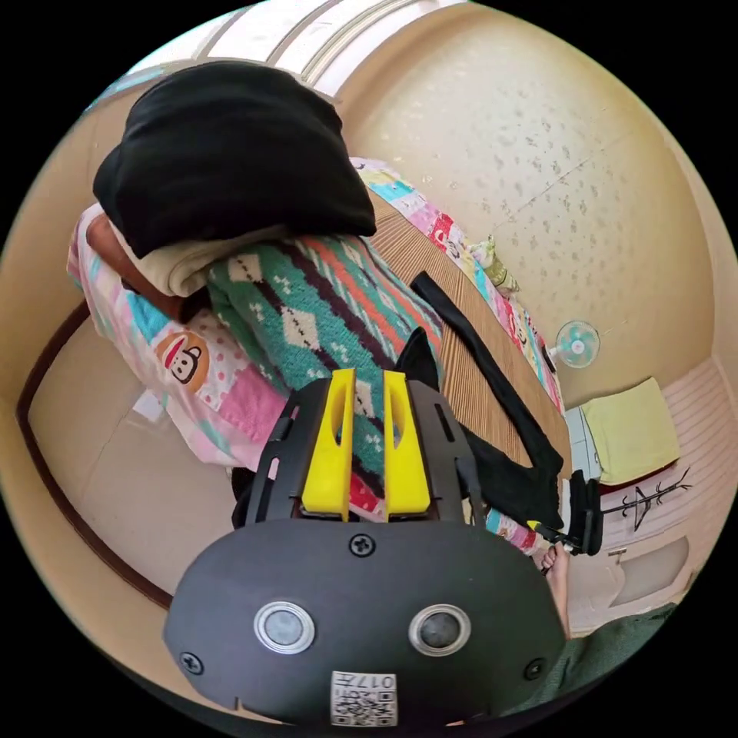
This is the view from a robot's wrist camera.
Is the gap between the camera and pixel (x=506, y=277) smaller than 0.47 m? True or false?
False
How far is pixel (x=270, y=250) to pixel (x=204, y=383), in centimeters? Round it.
16 cm
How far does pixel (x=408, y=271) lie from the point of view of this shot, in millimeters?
546 mm
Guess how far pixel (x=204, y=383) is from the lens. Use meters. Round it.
0.21 m
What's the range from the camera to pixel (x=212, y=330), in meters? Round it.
0.22 m
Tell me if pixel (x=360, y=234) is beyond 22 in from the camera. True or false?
False
